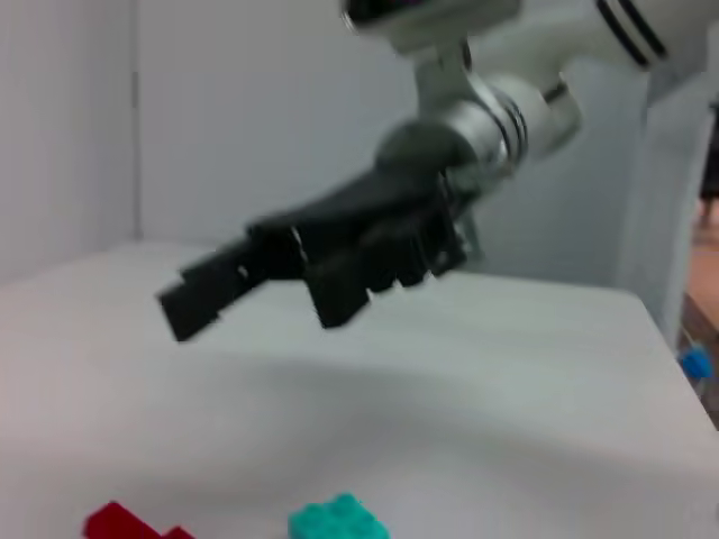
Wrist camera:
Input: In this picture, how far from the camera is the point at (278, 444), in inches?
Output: Roughly 14.8 in.
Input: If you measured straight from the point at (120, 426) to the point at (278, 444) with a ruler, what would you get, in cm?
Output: 9.1 cm or so.
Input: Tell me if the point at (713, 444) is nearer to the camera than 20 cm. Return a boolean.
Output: False
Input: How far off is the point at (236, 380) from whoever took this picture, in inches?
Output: 18.0 in.
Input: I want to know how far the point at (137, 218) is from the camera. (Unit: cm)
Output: Its depth is about 85.9 cm.
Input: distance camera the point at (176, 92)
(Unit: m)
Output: The point at (176, 92) sits about 0.817 m away.
